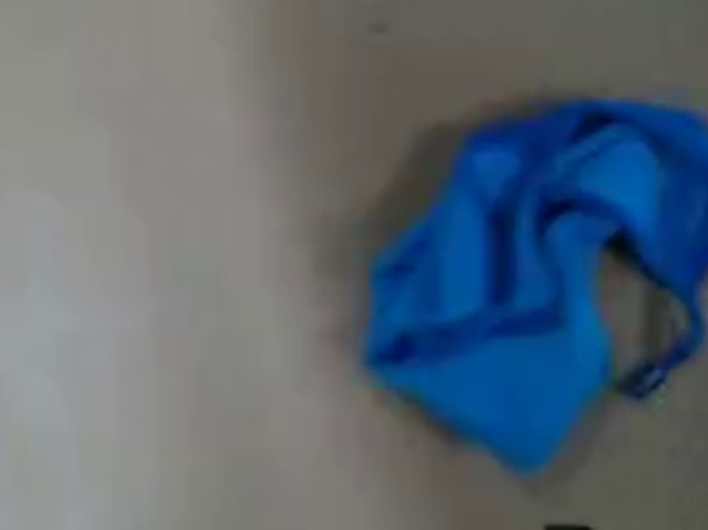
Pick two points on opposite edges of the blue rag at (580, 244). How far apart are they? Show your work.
True span ~ 15.0 cm
Edge pixels: (447, 423), (680, 112)
Span in the image = sqrt((680 - 447)**2 + (423 - 112)**2) = 389 px
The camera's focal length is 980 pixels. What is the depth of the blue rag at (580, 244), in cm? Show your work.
Distance from the camera = focal length * true span / span in the image = 980 * 15.0 / 389 = 37.8 cm
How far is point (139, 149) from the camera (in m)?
0.386
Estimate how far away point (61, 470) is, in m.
0.406
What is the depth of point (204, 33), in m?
0.379
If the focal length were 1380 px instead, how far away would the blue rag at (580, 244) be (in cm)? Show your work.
Distance from the camera = focal length * true span / span in the image = 1380 * 15.0 / 389 = 53.2 cm
